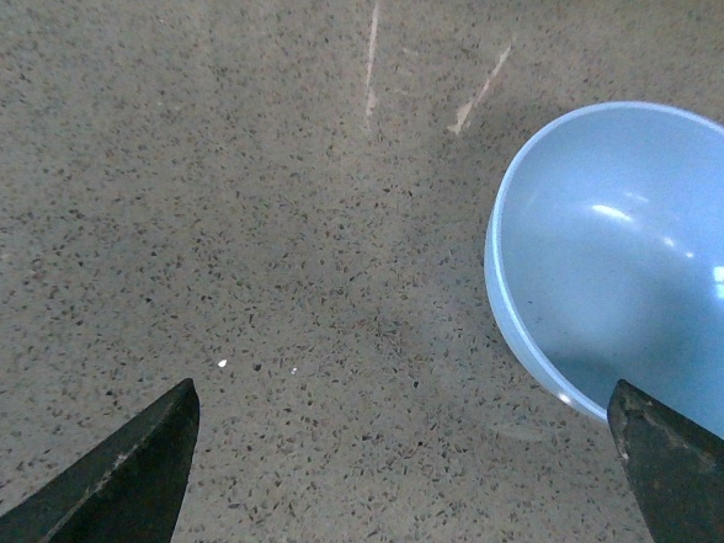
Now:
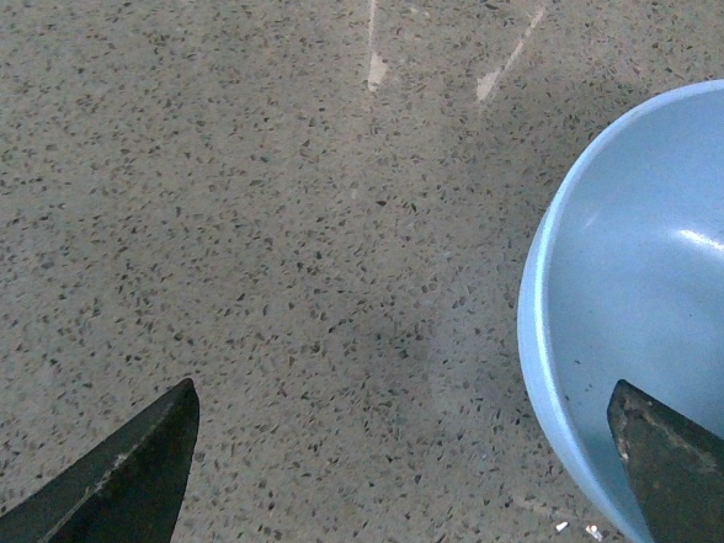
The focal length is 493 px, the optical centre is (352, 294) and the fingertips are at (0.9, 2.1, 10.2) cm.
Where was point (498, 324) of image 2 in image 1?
[473, 276]
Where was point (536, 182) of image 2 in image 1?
[499, 177]
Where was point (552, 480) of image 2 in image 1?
[514, 386]
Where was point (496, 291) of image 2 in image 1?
[471, 253]
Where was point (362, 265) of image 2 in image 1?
[373, 234]
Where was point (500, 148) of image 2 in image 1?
[473, 152]
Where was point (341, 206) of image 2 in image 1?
[357, 192]
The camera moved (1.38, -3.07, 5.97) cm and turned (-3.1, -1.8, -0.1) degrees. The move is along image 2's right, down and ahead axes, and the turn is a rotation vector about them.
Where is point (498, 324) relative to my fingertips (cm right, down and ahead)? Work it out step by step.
Match in image 1: (473, 276)
Lens distortion: small
Corrected for the turn = (473, 276) rotated by (3.1, 1.8, 0.1) degrees = (490, 249)
Disparity in y = 249 - 324 = -75 px
Pixels from centre = 249 - 294 = -45 px
Depth = (focal length * move down - pixels from centre * move ahead) / disparity = (493 * (-3.07) - (-45) * 5.97) / (-75) = (-1513.51 - (-268.65)) / (-75) = -1244.86 / (-75) = 16.6 cm
Right of the camera = (x - centre x) * depth / focal length = (498 - 352) * 16.6 / 493 = 4.9 cm
Down from the camera = (y - centre y) * depth / focal length = (324 - 294) * 16.6 / 493 = 1.0 cm
From the fingertips = (right, down, depth) - fingertips = (4.9, 1.0, 16.6) - (0.9, 2.1, 10.2) = (4.0, -1.1, 6.4) cm
Would the fingertips close on that exact spot? no
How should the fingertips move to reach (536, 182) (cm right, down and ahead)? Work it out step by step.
Match in image 1: (499, 177)
Lens distortion: small
Corrected for the turn = (499, 177) rotated by (3.1, 1.8, 0.1) degrees = (519, 147)
Disparity in y = 147 - 182 = -35 px
Pixels from centre = 147 - 294 = -147 px
Depth = (focal length * move down - pixels from centre * move ahead) / disparity = (493 * (-3.07) - (-147) * 5.97) / (-35) = (-1513.51 - (-877.59)) / (-35) = -635.92 / (-35) = 18.2 cm
Right of the camera = (x - centre x) * depth / focal length = (536 - 352) * 18.2 / 493 = 6.8 cm
Down from the camera = (y - centre y) * depth / focal length = (182 - 294) * 18.2 / 493 = -4.1 cm
From the fingertips = (right, down, depth) - fingertips = (6.8, -4.1, 18.2) - (0.9, 2.1, 10.2) = (5.9, -6.2, 8.0) cm
Would the fingertips close on that exact spot? no
